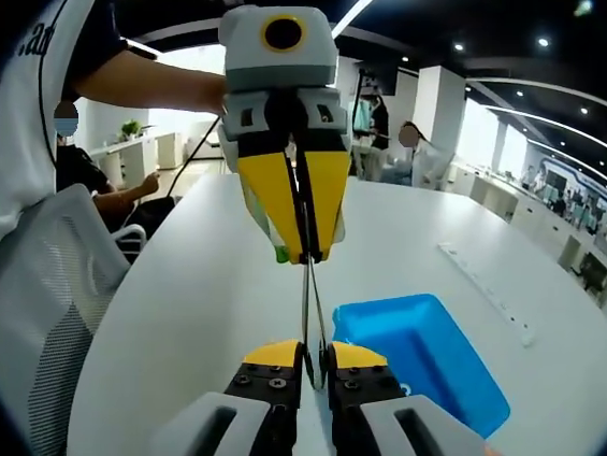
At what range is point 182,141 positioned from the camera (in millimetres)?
3465

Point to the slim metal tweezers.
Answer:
(308, 288)

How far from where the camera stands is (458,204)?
74.0 cm

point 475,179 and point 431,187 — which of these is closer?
point 431,187

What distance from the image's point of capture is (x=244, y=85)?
133 millimetres

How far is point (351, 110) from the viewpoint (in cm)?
170.9

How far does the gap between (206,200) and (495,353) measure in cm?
64.0

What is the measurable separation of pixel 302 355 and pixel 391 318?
0.515 feet

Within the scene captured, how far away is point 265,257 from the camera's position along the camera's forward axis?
34.2 centimetres

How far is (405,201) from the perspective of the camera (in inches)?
26.07

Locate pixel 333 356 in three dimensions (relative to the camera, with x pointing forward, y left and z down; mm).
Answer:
(86, -12, 55)

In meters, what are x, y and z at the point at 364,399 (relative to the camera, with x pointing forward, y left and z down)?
(0.057, -0.019, 0.056)

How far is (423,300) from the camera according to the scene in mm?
213

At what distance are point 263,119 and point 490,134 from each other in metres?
5.763

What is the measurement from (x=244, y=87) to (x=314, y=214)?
0.116 m

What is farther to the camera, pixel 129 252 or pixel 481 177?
pixel 481 177

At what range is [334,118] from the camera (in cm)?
12.0

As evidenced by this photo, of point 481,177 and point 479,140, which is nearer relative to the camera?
point 481,177
